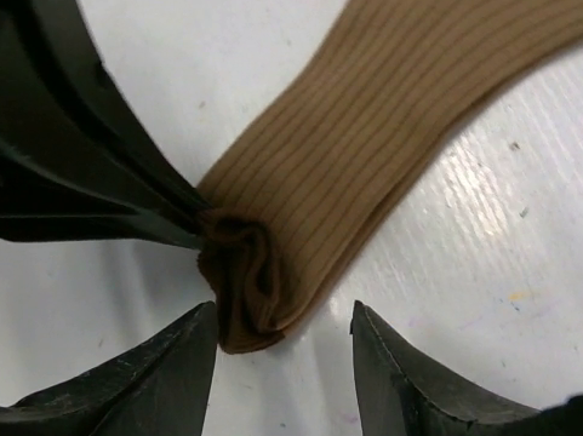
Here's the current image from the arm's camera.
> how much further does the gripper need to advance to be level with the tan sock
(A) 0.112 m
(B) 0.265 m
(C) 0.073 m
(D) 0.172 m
(A) 0.112 m
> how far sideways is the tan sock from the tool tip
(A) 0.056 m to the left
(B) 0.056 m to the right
(B) 0.056 m to the right
